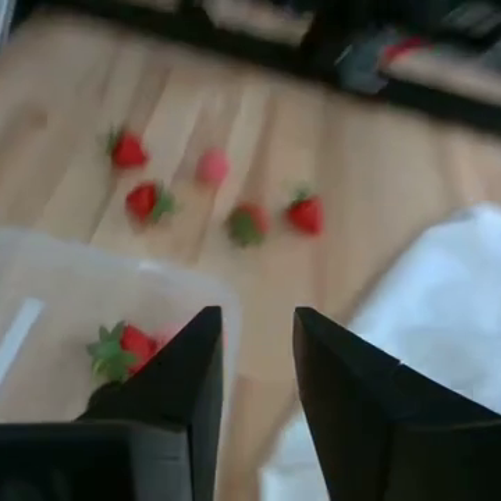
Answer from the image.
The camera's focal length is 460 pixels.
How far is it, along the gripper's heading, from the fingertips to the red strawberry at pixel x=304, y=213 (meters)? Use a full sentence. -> Only counting the approach direction, the red strawberry at pixel x=304, y=213 is forward of the fingertip plane by 0.299m.
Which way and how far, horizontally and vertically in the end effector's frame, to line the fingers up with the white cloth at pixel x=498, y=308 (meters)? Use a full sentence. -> The alignment correction needed for the white cloth at pixel x=498, y=308 in the end effector's frame is 0.227m right and 0.131m down.
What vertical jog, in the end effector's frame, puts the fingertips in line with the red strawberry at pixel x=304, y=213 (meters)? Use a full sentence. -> The up/down move of the end effector in its own frame that lines it up with the red strawberry at pixel x=304, y=213 is 0.058m down.
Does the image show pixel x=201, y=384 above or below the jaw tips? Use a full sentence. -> Pixel x=201, y=384 appears below the jaw tips in the image.
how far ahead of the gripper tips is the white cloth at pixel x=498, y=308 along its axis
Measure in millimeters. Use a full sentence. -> The remaining forward travel before the fingers are even with the white cloth at pixel x=498, y=308 is 255mm.
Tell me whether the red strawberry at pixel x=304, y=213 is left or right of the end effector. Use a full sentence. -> Aligning the TCP with the red strawberry at pixel x=304, y=213 requires a shift to the right.
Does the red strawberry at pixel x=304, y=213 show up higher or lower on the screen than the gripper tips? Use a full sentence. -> In the image, the red strawberry at pixel x=304, y=213 appears higher than the gripper tips.
